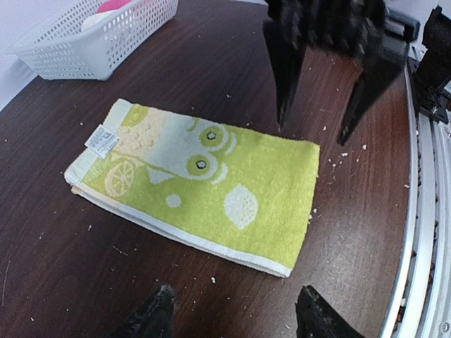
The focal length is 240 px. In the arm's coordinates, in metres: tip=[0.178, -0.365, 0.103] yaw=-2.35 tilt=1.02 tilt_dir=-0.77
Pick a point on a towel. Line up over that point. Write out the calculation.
Towel: at (226, 190)
Going straight down, the gripper lands at: (235, 307)
Error right in the picture ≈ -0.007 m
Error up in the picture ≈ 0.100 m
Picture right, in the arm's axes = (cos(yaw), sin(yaw)) = (cos(-2.35), sin(-2.35)) = (-0.703, -0.711)
Picture up, in the arm's axes = (-sin(yaw), cos(yaw)) = (0.711, -0.703)
Move = error right × picture right + error up × picture up = -0.007 × (-0.703, -0.711) + 0.100 × (0.711, -0.703) = (0.076, -0.065) m
Goal = tip + move = (0.178, -0.365) + (0.076, -0.065) = (0.254, -0.430) m
Length of the move = √(0.076² + (-0.065)²) = 0.100 m
Lined up to begin with (within 0.02 m)? 0.100 ≥ 0.02, so no
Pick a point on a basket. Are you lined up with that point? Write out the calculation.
Basket: at (58, 51)
Going straight down, the gripper lands at: (235, 307)
Error right in the picture ≈ -0.259 m
Error up in the picture ≈ 0.284 m
Picture right, in the arm's axes = (cos(yaw), sin(yaw)) = (cos(-2.35), sin(-2.35)) = (-0.703, -0.711)
Picture up, in the arm's axes = (-sin(yaw), cos(yaw)) = (0.711, -0.703)
Move = error right × picture right + error up × picture up = -0.259 × (-0.703, -0.711) + 0.284 × (0.711, -0.703) = (0.384, -0.016) m
Goal = tip + move = (0.178, -0.365) + (0.384, -0.016) = (0.562, -0.381) m
Length of the move = √(0.384² + (-0.016)²) = 0.384 m
Lined up (within 0.02 m)? 0.384 ≥ 0.02, so no
